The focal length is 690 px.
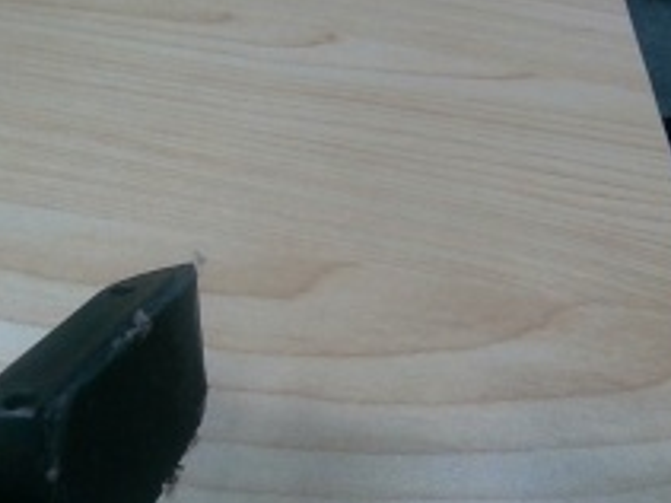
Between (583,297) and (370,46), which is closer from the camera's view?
(583,297)

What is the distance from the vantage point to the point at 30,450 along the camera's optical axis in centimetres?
6.6

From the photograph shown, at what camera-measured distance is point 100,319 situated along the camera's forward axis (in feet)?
0.272

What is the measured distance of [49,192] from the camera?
16.3cm

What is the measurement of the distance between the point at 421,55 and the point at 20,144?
4.67 inches

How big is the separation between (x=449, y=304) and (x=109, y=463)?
0.299ft

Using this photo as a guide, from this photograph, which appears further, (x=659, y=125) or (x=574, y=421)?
(x=659, y=125)

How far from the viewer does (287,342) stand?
0.460 feet

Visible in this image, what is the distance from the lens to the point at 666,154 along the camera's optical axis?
200 millimetres

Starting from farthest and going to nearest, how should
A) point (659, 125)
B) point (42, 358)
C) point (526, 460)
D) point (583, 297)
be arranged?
point (659, 125)
point (583, 297)
point (526, 460)
point (42, 358)

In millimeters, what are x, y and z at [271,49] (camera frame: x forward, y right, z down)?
(214, -18, -61)

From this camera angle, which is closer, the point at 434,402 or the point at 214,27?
the point at 434,402

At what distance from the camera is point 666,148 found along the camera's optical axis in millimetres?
201

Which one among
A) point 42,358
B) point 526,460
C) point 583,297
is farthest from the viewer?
point 583,297

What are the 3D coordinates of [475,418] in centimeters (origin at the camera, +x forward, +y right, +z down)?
(13.2, 2.7, 3.3)

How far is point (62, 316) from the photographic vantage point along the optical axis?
0.460ft

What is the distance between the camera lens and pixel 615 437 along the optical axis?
0.430ft

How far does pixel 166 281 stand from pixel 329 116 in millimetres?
110

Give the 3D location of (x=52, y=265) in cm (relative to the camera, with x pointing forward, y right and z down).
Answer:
(14.9, -5.8, 0.3)

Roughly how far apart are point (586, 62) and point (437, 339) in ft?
0.450

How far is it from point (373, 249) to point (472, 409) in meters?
0.045

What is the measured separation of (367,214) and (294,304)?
0.108 feet

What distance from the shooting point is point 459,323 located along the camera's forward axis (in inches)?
5.81
